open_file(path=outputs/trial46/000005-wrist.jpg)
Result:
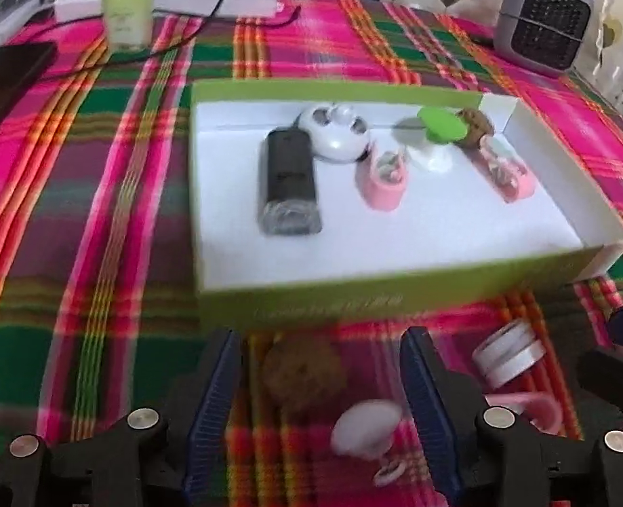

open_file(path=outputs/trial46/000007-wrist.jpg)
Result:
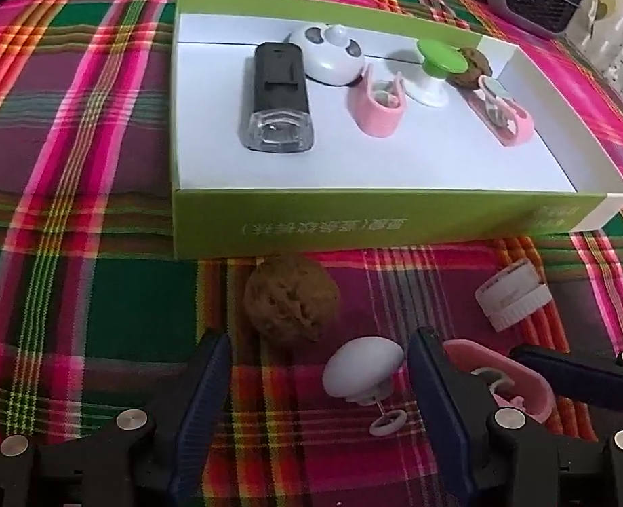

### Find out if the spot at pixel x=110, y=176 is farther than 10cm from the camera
Yes

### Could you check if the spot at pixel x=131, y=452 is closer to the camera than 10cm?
Yes

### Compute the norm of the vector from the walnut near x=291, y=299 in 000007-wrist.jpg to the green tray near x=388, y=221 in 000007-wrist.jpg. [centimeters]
About 5cm

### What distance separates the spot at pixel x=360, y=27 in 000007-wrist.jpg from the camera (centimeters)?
About 22cm

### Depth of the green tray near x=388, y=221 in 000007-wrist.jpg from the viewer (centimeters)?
About 15cm

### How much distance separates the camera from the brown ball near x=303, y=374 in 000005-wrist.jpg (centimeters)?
About 14cm

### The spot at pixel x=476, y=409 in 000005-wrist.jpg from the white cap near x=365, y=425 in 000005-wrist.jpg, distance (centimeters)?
About 6cm

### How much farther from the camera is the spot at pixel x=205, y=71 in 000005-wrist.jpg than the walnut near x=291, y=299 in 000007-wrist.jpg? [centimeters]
18cm

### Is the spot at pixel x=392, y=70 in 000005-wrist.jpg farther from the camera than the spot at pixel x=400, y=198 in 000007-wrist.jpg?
Yes

